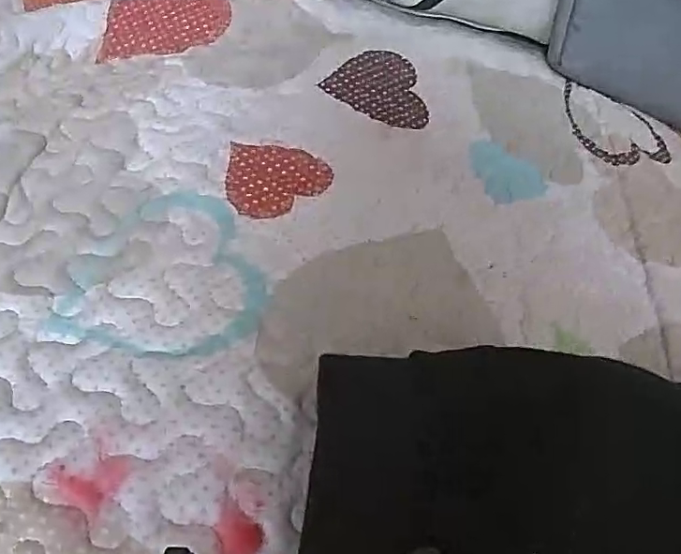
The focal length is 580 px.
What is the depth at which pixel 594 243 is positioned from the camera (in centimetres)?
32.3

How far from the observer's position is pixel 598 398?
0.200 meters

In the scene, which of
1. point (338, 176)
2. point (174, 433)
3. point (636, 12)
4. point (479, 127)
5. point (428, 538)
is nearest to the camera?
point (428, 538)

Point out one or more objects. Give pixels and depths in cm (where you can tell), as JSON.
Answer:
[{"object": "black pants", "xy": [604, 531]}, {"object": "heart-patterned quilt", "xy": [5, 362], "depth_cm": 19.6}]

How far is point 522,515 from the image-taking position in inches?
6.82

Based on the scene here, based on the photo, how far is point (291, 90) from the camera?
35.3 centimetres

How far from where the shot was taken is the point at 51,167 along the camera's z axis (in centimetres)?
26.5

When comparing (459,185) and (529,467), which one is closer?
(529,467)

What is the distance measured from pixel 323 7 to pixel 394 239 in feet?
0.769

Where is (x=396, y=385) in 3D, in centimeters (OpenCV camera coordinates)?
(2.0, 3.8, 20.3)

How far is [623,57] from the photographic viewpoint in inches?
17.26

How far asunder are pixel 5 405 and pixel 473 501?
172 millimetres

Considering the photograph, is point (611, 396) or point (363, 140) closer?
point (611, 396)

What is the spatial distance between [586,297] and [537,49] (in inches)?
11.43

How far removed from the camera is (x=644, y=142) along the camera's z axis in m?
0.418

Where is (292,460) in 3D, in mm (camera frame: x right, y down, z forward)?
(-17, 65, 196)

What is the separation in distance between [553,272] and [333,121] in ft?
0.505

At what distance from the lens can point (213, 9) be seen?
0.380 meters
